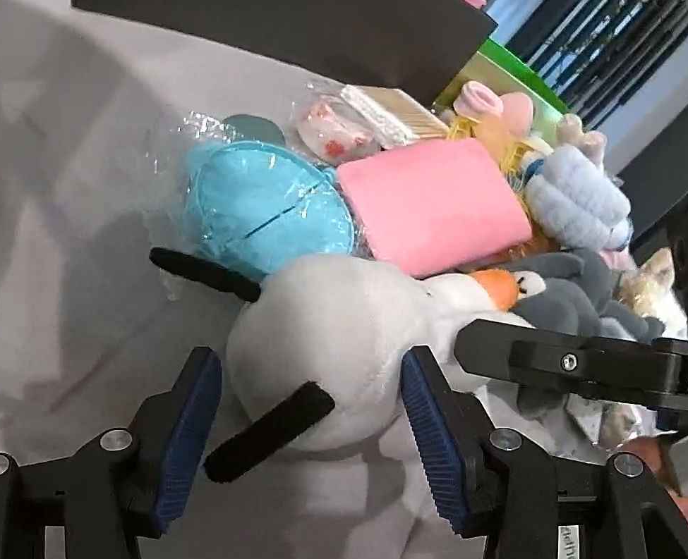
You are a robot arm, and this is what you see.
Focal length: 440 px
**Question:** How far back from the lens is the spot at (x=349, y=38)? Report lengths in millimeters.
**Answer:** 294 millimeters

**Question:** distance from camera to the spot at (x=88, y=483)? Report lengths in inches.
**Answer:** 2.4 inches

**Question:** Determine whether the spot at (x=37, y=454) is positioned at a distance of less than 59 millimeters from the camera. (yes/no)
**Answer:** no

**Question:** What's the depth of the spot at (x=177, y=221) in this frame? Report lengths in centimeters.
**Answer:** 17.0 centimeters

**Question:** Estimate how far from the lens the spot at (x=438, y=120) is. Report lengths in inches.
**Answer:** 12.9 inches

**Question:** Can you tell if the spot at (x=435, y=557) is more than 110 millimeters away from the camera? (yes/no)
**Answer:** yes

